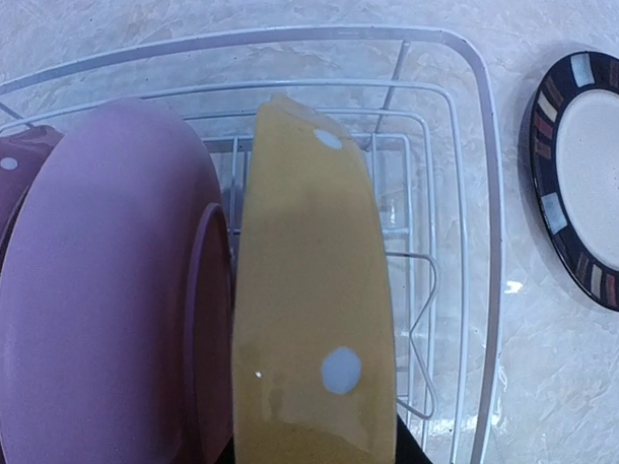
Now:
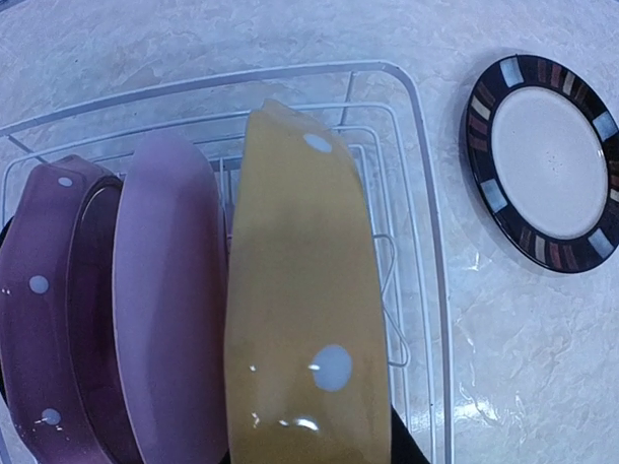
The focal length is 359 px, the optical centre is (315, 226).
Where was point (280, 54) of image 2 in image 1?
[318, 21]
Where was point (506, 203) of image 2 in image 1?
[566, 223]
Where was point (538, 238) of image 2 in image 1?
[595, 267]
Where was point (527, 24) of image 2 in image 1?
[597, 20]
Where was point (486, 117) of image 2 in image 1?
[552, 118]
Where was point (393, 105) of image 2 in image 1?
[448, 90]
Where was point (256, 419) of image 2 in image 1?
moved
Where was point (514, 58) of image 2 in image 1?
[586, 54]
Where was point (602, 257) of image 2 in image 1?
out of view
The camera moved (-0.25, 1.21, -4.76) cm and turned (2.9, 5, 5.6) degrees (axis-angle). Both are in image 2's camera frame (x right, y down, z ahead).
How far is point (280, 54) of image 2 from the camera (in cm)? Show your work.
Match in image 1: (318, 21)
Lens distortion: too large to triangulate
Depth by eye ≈ 30.9 cm
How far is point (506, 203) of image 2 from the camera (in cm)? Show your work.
Match in image 1: (566, 223)
Lens distortion: too large to triangulate
Depth by eye ≈ 28.1 cm
